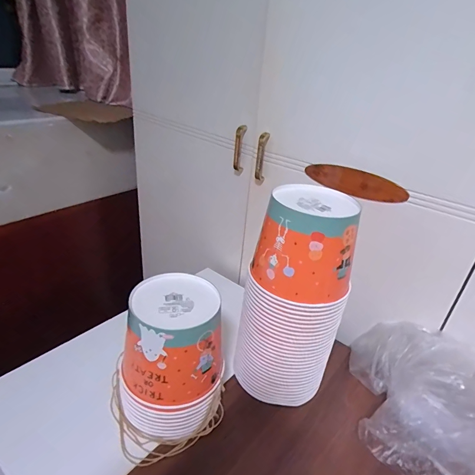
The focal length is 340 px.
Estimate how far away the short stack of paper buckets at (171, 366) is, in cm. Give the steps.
Edges: (184, 273), (164, 440)
Real size ≈ 25.7 cm
Size in pixels = √((184 − 164)² + (440 − 273)²) = 168 px
Distance = focal length × real size ÷ size in pixels = 340 × 25.7 ÷ 168 = 52.0 cm
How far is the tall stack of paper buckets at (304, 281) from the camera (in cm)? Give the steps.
Edges: (319, 186), (276, 405)
Real size ≈ 37.1 cm
Size in pixels = √((319 − 276)² + (405 − 186)²) = 223 px
Distance = focal length × real size ÷ size in pixels = 340 × 37.1 ÷ 223 = 56.6 cm
